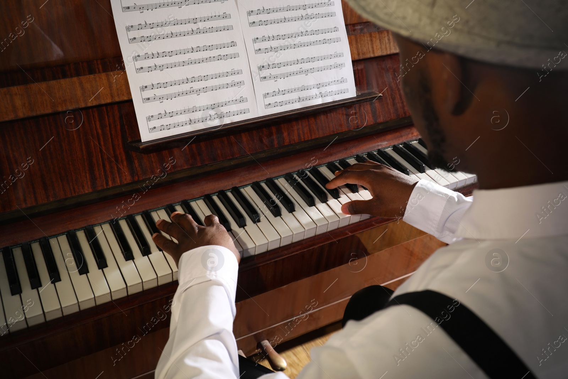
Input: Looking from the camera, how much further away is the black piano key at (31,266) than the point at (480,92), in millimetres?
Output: 371 millimeters
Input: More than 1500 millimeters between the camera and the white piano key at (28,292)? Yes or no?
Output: no
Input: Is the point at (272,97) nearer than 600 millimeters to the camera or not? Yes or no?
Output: no
